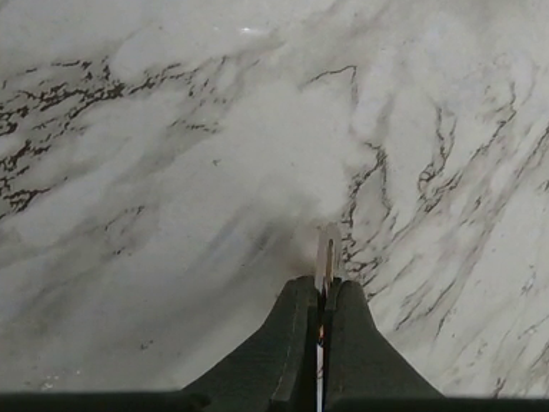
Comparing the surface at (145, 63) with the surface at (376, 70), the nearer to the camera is the surface at (145, 63).
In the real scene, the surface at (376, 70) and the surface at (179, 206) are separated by 65 mm, point to point.
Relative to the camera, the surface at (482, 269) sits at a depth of 210 mm.
